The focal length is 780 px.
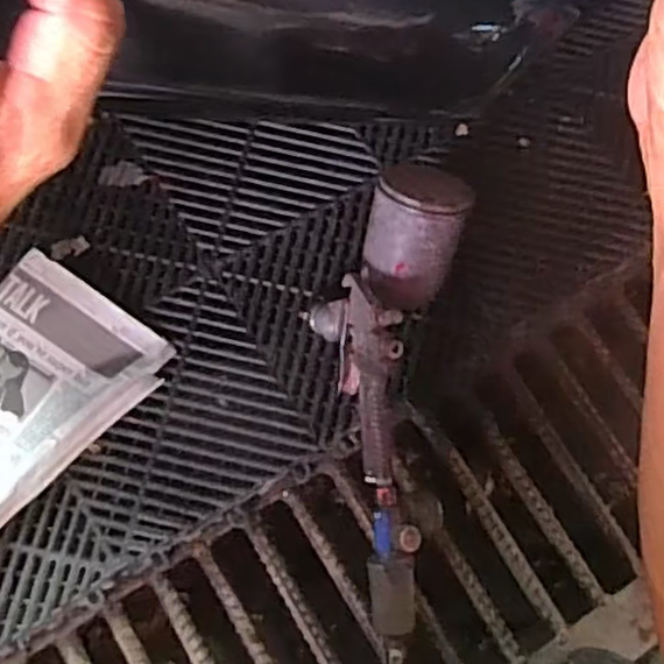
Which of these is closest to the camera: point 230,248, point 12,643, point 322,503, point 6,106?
point 6,106

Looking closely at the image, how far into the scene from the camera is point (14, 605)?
25.77 inches

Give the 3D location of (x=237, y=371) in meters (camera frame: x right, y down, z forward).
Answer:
(-0.087, 0.036, 0.709)

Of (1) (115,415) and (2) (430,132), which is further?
(2) (430,132)

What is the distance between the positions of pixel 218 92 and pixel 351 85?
135mm

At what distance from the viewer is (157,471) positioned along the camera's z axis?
68.6 cm

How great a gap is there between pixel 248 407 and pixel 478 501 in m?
0.223

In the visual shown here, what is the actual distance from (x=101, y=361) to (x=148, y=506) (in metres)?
0.137

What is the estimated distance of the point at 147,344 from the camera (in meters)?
0.708

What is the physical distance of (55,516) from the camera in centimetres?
67.1

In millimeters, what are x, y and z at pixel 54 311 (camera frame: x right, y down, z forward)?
(-253, -19, 708)

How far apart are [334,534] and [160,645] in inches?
8.38

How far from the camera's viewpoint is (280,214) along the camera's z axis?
76.2 cm

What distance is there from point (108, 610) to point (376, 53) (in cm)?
57.7

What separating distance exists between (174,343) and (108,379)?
0.217 feet

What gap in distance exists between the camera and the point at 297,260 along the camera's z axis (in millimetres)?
744

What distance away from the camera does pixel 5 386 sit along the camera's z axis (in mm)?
699

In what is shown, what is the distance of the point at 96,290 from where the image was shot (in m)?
0.720

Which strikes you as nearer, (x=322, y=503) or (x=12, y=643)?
(x=12, y=643)

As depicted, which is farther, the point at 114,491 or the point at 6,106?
the point at 114,491

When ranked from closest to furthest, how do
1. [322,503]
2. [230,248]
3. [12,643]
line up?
1. [12,643]
2. [230,248]
3. [322,503]

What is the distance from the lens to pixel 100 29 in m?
0.205

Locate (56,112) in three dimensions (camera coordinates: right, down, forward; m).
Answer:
(-0.075, -0.060, 0.212)
